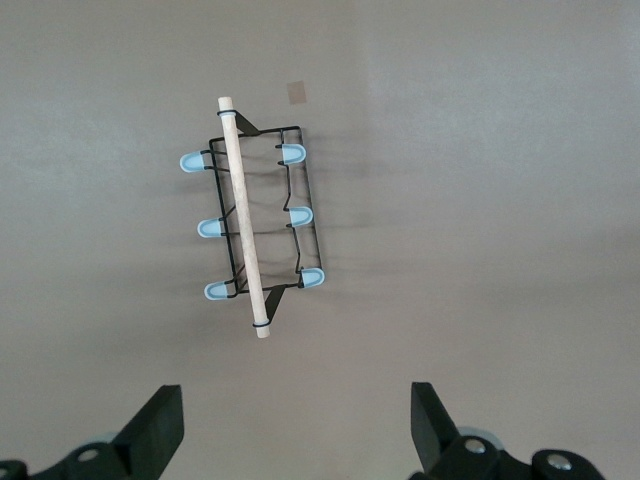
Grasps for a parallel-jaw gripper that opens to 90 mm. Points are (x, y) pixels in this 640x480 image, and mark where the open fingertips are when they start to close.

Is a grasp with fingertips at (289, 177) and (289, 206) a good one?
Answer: No

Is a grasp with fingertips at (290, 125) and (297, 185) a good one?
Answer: Yes

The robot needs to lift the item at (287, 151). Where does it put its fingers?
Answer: [[293, 137], [294, 175]]

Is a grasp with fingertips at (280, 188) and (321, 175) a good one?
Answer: No

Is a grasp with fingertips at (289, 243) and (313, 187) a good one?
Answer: Yes

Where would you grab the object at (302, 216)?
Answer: [[299, 197], [304, 231]]

